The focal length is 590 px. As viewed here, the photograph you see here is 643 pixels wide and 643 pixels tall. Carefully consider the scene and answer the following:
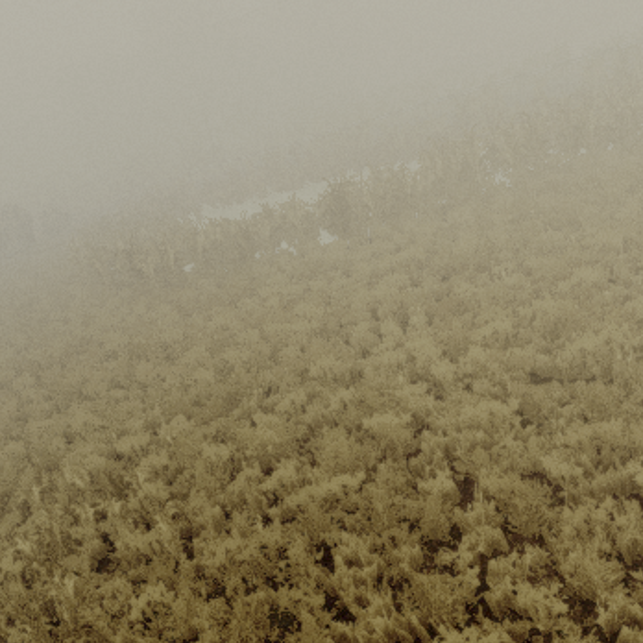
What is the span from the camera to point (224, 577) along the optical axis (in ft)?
22.4

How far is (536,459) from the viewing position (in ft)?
24.1

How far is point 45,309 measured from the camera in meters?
20.9

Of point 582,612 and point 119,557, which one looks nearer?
point 582,612

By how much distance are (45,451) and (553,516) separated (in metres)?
8.84

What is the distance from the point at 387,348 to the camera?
11.2 metres

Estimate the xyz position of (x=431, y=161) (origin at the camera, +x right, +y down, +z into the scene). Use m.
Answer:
(3.37, -5.13, 20.60)

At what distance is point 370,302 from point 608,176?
689 cm

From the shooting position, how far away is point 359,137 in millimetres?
32345

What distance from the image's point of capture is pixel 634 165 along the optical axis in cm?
1665

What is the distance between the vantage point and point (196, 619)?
5.93m

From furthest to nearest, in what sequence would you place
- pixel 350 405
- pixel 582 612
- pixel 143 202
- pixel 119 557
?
pixel 143 202 → pixel 350 405 → pixel 119 557 → pixel 582 612

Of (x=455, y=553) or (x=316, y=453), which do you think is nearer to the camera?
(x=455, y=553)

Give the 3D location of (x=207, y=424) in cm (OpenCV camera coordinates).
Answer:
(-200, 178, 994)

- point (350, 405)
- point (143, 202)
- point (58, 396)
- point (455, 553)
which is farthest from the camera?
point (143, 202)

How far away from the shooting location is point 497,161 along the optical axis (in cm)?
2209

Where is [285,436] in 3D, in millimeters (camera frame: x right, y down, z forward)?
(-573, 1721, 8668)

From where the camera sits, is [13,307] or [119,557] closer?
[119,557]

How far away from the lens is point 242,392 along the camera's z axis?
10741mm
